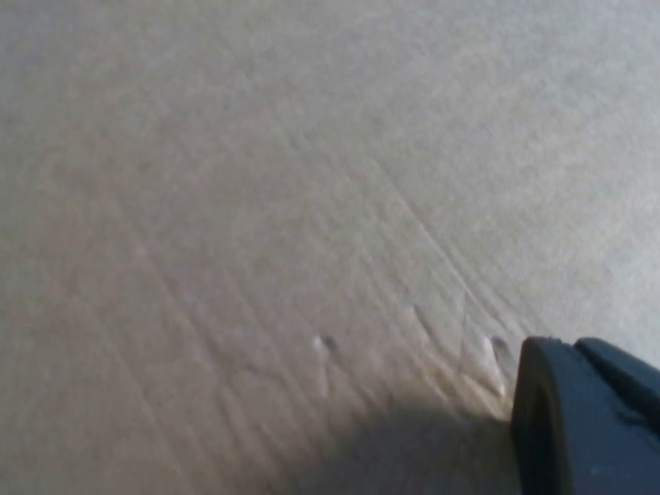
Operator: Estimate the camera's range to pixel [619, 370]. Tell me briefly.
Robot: Close to 0.101 m.
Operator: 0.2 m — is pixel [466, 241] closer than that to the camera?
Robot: Yes.
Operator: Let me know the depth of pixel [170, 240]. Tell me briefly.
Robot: Looks like 0.114 m.
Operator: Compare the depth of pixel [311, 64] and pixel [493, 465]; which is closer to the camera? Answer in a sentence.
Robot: I'd say pixel [493, 465].
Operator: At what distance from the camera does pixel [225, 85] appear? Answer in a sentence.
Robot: It's about 0.141 m away.
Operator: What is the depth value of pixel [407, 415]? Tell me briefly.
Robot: Maybe 0.110 m.
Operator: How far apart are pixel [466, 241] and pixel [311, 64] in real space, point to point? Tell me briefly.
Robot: ~0.058 m
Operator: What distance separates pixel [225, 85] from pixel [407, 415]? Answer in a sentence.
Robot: They're about 0.082 m apart.
